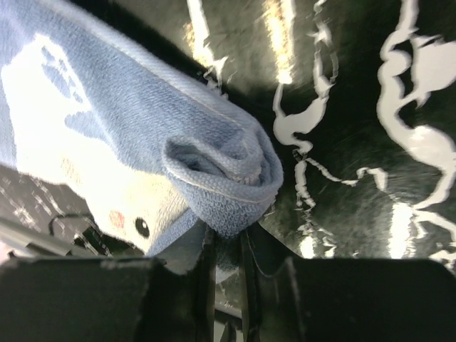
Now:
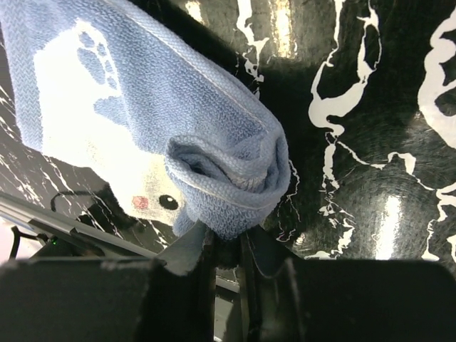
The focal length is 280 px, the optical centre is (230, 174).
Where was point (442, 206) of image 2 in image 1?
[419, 223]
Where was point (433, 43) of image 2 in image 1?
[383, 56]
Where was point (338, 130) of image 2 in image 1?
[305, 147]
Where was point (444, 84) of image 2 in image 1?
[400, 97]
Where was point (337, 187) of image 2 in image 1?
[312, 205]
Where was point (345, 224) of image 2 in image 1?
[325, 243]
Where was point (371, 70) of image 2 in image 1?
[329, 85]
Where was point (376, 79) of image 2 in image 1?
[335, 94]
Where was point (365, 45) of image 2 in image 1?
[321, 61]
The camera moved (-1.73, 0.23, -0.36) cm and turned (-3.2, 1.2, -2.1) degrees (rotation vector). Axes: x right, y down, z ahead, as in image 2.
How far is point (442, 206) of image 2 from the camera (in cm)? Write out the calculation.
Same point in image 1: (419, 223)
Lens distortion: small
With the camera's turn undone = (419, 223) rotated by (3.2, -1.2, 2.1) degrees = (407, 213)
Shift in x = 407 - 442 = -35 px
Pixels from centre = 407 - 230 = 177 px
Depth = (focal length × move right - pixels from centre × move ahead) / shift = (280 × (-1.73) - 177 × (-0.36)) / (-35) = (-484.4 - (-63.72)) / (-35) = -420.68 / (-35) = 12.0 cm
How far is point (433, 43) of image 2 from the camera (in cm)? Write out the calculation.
Same point in image 1: (383, 56)
Lens distortion: small
With the camera's turn undone = (383, 56) rotated by (3.2, -1.2, 2.1) degrees = (384, 44)
Shift in x = 384 - 433 = -49 px
Pixels from centre = 384 - 230 = 154 px
Depth = (focal length × move right - pixels from centre × move ahead) / shift = (280 × (-1.73) - 154 × (-0.36)) / (-49) = (-484.4 - (-55.44)) / (-49) = -428.96 / (-49) = 8.8 cm
